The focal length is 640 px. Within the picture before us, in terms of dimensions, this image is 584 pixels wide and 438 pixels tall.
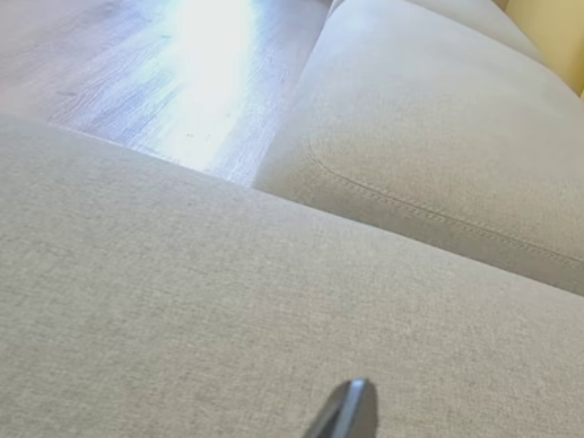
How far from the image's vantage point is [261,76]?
77.60 inches

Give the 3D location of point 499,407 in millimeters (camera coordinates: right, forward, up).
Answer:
(91, 278, -85)

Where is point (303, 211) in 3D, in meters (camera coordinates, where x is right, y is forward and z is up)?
(0.008, 0.449, 0.005)

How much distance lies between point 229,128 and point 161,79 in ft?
0.768

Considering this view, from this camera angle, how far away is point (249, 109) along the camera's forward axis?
1.723 meters

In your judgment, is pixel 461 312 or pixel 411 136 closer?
pixel 461 312

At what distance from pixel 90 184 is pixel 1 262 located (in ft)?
0.310

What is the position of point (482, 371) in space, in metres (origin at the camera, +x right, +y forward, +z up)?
(0.089, 0.301, -0.073)

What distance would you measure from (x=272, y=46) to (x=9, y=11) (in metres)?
0.756

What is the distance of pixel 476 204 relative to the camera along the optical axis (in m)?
0.617

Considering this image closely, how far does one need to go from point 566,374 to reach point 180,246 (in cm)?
20.6

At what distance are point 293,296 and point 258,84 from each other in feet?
5.330

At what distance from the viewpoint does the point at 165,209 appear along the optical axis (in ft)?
1.262

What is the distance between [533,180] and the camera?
2.195 ft

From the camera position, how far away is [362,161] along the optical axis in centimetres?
63.3

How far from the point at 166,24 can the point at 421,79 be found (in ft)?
4.379

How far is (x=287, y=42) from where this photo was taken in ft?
7.884

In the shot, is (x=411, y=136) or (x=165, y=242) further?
(x=411, y=136)

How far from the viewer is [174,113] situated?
1554 millimetres

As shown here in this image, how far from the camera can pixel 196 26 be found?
7.159 ft
